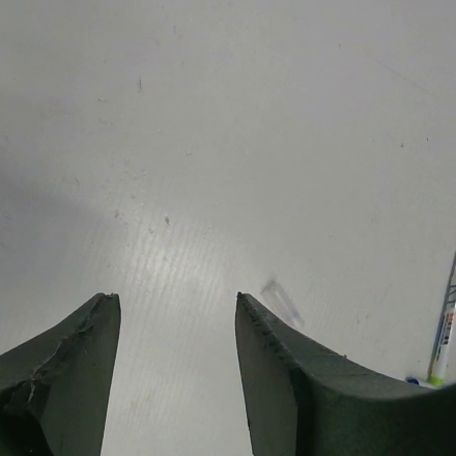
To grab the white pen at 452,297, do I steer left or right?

right

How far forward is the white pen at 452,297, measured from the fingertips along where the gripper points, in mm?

approx. 124 mm

